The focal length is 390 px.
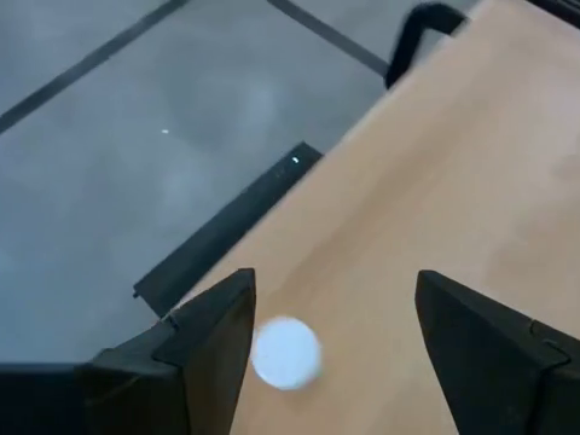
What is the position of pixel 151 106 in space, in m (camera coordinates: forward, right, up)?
(1.513, -0.524, 0.420)

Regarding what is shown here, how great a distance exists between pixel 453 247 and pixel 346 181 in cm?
7.7

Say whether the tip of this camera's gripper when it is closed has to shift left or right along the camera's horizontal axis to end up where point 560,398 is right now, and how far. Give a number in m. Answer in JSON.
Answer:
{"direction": "right", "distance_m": 0.023}

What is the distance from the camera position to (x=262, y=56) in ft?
5.282

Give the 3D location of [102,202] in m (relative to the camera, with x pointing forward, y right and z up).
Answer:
(1.359, -0.637, 0.051)

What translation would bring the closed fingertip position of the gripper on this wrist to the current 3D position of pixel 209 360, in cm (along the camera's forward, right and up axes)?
(-4.0, -2.9, -0.5)

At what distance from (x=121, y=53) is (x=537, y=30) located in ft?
5.469

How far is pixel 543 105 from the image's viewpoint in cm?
27.3

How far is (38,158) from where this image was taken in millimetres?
1428

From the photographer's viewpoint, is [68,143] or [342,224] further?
[68,143]

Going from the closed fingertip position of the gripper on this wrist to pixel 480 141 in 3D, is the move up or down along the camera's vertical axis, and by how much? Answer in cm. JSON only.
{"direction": "up", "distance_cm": 7.2}

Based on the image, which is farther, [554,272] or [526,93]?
[526,93]

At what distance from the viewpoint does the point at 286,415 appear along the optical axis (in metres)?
0.197

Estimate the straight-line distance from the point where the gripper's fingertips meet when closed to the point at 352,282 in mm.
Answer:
118

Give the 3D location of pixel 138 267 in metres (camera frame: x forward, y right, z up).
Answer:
(1.267, -0.481, -0.160)

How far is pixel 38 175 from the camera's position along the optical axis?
140.2 cm

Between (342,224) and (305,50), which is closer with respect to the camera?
(342,224)

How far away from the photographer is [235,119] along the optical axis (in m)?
1.486

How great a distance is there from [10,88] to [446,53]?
70.06 inches

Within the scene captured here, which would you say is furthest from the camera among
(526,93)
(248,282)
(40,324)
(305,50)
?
(305,50)

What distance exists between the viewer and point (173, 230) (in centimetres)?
131.5

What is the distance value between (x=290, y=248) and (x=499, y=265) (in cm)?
12.5

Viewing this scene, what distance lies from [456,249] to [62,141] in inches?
61.54

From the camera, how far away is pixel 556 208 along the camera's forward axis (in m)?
0.240

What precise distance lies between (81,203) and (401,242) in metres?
1.367

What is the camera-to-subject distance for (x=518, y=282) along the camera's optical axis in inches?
8.74

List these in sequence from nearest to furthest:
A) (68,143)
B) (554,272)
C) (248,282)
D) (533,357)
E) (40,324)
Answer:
(533,357)
(248,282)
(554,272)
(40,324)
(68,143)
